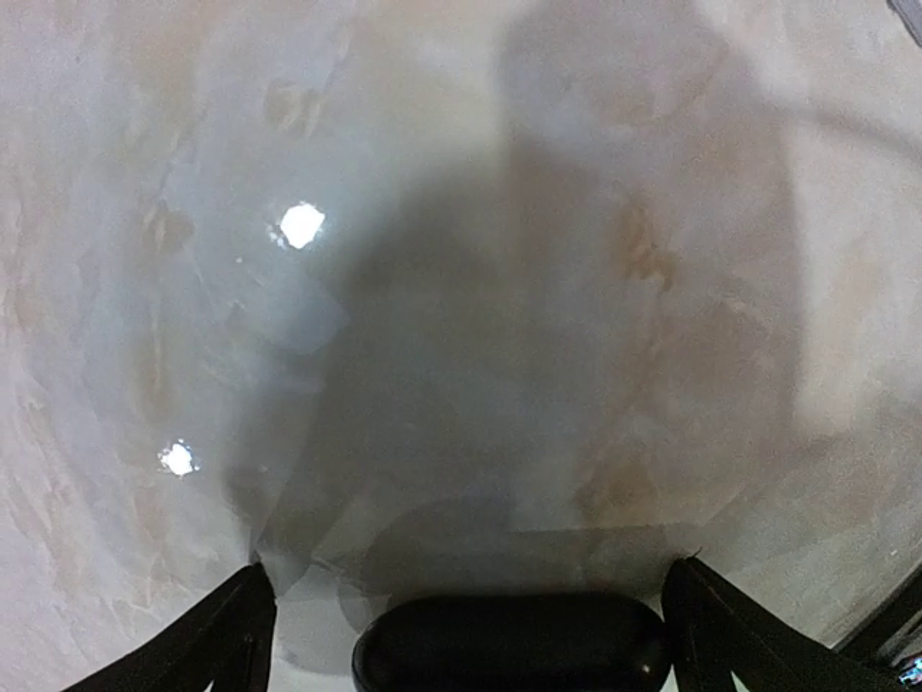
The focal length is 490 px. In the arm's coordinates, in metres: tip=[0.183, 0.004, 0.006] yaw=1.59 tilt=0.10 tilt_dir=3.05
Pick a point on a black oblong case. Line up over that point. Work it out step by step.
Black oblong case: pixel (512, 656)
Spot straight below the gripper: (469, 597)
Gap right in the picture ≈ 0.008 m
Gap up in the picture ≈ -0.002 m
Picture right, in the arm's axes = (cos(yaw), sin(yaw)) = (cos(1.59), sin(1.59)) = (-0.019, 1.000)
Picture up, in the arm's axes = (-sin(yaw), cos(yaw)) = (-1.000, -0.019)
Move = gap right * picture right + gap up * picture up = 0.008 * (-0.019, 1.000) + (-0.002) * (-1.000, -0.019) = (0.002, 0.008) m
Target = tip + move = (0.183, 0.004) + (0.002, 0.008) = (0.185, 0.012) m
Length of the move = sqrt(0.002^2 + 0.008^2) = 0.008 m
Lined up before moving (within 0.02 m)? 0.008 < 0.02, so yes
